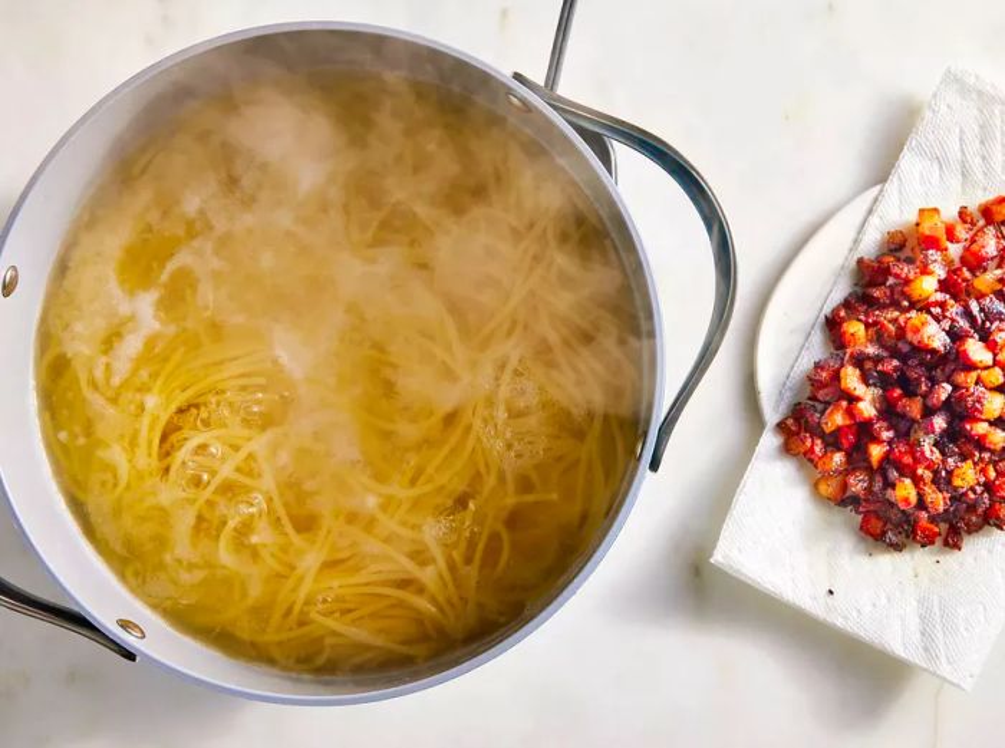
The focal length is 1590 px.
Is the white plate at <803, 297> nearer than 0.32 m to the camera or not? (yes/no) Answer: No
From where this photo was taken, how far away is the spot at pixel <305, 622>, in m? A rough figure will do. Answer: It's 0.60 m away.
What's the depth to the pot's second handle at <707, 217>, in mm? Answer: The camera is 581 mm from the pot's second handle at <707, 217>.
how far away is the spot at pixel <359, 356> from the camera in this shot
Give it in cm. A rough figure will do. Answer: Roughly 60 cm from the viewpoint.
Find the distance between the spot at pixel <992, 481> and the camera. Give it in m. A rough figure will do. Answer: 0.66 m, roughly.
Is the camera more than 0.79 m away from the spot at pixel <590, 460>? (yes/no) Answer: No
